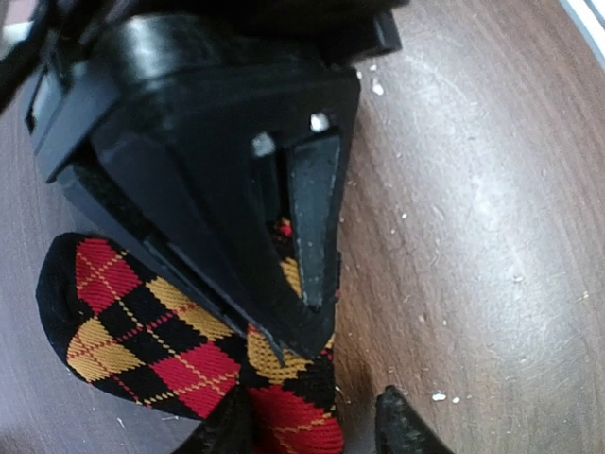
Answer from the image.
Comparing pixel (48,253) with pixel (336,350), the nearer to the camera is pixel (336,350).
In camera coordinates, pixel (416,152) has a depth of 104 millimeters.
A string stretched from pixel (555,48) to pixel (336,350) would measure 153 millimeters.
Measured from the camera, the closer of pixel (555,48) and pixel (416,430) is pixel (416,430).
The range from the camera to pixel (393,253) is 106 millimeters.
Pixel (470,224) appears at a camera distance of 100 millimeters.
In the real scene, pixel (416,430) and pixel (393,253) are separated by 58 millimeters, point to point.
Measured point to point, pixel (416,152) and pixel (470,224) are 31 millimeters apart.
